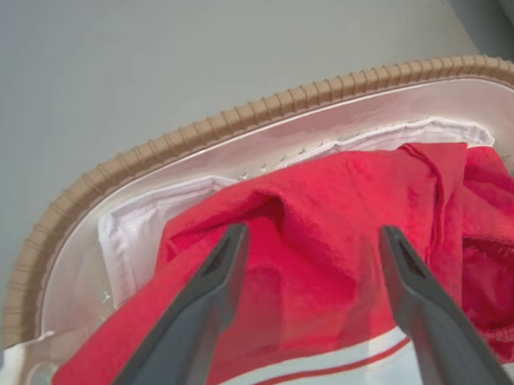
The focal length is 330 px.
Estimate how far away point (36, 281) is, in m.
0.122
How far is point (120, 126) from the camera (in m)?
0.292
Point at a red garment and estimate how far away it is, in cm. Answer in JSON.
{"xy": [477, 219], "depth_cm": 19.0}
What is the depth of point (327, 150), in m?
0.199
